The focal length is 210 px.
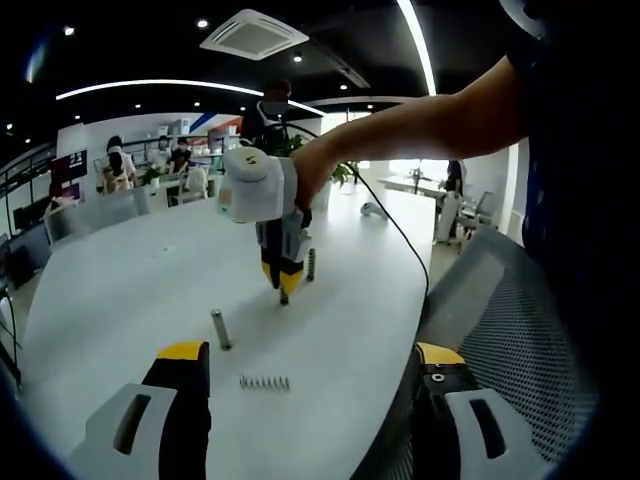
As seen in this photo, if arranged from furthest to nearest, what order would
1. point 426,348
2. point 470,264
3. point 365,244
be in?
point 365,244
point 470,264
point 426,348

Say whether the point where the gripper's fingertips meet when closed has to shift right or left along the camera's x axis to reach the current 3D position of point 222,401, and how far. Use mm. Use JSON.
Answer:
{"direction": "left", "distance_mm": 100}

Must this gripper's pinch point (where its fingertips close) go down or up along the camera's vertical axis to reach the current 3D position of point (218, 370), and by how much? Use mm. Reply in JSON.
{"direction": "down", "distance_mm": 82}

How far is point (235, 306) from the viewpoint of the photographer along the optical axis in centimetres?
30.6

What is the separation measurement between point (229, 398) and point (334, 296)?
23.2cm

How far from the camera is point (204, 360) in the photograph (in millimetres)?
79

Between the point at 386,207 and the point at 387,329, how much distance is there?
0.90 meters

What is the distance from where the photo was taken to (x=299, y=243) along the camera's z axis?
0.806 ft

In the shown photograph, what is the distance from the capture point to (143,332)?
0.702 feet

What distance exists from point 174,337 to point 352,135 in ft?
1.15

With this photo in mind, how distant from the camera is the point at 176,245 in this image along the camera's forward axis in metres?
0.50

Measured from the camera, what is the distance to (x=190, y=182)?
95.12 inches

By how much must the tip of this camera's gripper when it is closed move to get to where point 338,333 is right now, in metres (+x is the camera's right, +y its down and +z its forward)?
(0.026, 0.057, 0.153)

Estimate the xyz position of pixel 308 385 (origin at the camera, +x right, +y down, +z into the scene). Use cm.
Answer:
(-0.9, 14.7, 19.2)

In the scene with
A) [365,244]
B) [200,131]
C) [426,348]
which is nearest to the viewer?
[426,348]

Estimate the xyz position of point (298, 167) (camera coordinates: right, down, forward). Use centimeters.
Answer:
(-2.1, -9.2, 23.0)

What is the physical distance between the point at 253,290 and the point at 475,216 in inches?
159.22

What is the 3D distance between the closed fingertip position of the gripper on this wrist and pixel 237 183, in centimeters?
15.0

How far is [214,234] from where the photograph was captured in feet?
1.94

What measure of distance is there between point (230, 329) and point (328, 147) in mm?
268

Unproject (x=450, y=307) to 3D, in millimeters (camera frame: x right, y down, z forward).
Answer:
(199, 89, 261)

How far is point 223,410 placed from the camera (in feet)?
0.49

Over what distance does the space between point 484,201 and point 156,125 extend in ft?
23.83

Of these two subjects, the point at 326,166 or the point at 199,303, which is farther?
the point at 199,303

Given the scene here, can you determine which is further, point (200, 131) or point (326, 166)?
point (200, 131)

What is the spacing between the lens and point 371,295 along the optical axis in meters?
0.35

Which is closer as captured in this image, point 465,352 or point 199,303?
point 465,352
